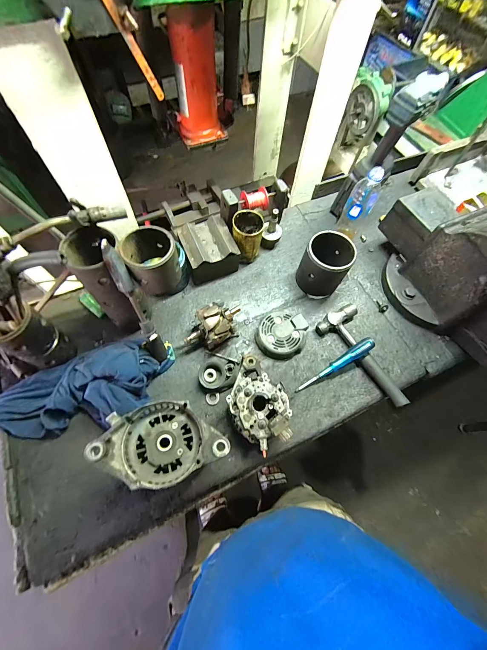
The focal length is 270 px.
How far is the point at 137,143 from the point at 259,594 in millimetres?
2684

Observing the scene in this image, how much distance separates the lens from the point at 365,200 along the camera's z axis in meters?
0.637

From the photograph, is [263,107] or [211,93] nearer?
[211,93]

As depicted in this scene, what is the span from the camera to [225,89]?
28.99 inches

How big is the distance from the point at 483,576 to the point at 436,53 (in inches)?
88.77

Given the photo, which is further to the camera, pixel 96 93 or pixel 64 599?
pixel 96 93

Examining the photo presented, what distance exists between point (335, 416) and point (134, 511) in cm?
42.5

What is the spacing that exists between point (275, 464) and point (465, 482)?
1000 millimetres

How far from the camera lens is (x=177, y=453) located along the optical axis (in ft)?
1.314

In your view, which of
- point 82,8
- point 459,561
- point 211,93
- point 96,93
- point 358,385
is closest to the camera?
point 82,8

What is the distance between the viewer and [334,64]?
2.084 feet

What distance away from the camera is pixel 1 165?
1.444m

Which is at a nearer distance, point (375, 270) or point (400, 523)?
point (375, 270)

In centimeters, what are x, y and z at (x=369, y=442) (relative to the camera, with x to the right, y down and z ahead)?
(61.3, 57.4, 130.4)

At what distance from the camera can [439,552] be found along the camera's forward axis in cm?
114.3

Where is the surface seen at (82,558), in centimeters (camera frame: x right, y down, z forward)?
(-27.4, 39.8, 45.6)

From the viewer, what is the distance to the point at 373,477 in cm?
125.5

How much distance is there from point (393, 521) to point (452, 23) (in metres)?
2.276

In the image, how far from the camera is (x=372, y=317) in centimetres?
66.2

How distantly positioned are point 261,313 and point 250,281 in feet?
0.305

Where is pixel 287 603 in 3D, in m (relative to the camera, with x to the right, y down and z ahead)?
(0.036, 0.227, 0.217)

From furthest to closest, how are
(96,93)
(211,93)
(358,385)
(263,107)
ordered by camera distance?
(96,93), (263,107), (211,93), (358,385)

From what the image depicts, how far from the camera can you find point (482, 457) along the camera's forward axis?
136.1cm
